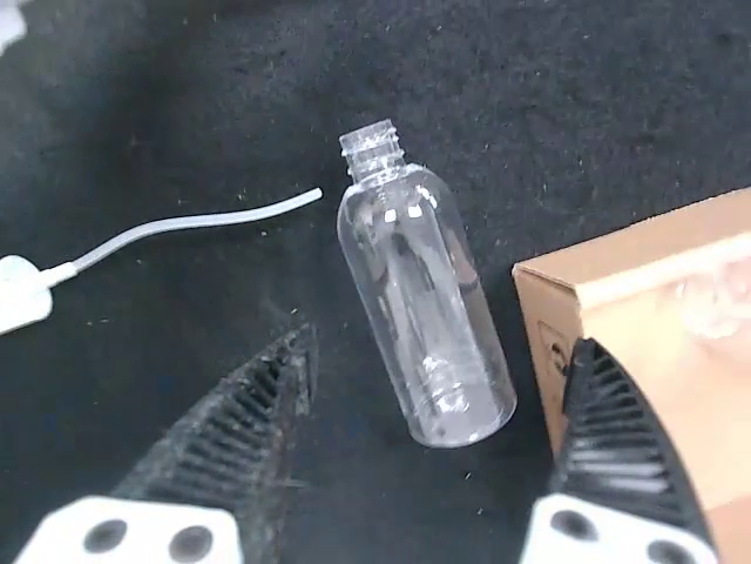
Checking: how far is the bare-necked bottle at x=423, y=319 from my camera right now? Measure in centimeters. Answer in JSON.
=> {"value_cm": 18.5}
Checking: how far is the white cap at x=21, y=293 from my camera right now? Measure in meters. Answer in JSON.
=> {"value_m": 0.192}
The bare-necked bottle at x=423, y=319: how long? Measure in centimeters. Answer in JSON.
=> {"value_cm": 11.7}
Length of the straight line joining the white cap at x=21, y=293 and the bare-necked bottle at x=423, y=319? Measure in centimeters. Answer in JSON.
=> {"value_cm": 14.4}
